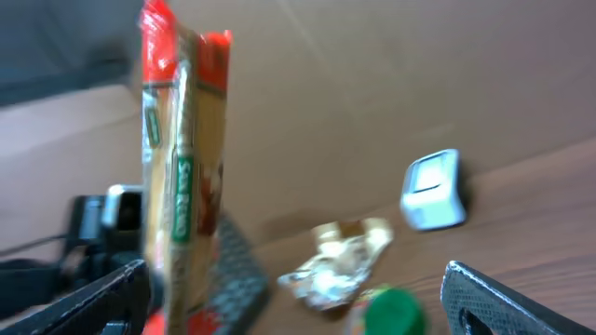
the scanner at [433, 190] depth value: 50.3cm
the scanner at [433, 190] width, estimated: 9.2cm
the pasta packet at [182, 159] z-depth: 22.6cm
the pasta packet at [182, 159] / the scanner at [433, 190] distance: 42.2cm
